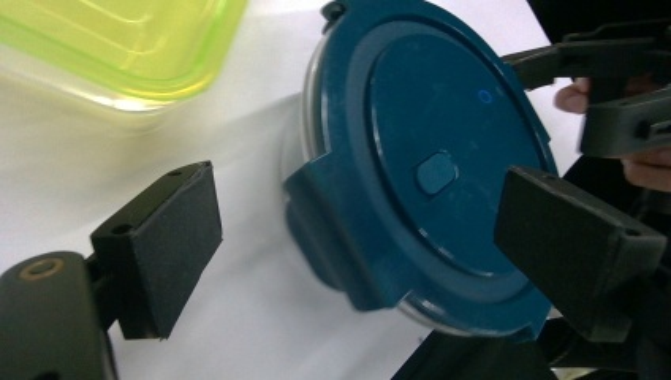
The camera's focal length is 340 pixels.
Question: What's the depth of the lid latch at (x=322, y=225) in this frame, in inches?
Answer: 4 inches.

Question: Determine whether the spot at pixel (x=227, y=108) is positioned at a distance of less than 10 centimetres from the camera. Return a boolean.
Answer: False

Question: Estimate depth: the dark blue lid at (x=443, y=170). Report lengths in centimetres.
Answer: 13 centimetres.

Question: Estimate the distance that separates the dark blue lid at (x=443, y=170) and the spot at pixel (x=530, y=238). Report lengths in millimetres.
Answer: 46 millimetres.

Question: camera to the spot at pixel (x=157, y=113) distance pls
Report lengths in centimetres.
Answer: 14 centimetres.

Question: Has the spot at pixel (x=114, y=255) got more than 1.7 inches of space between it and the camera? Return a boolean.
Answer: True

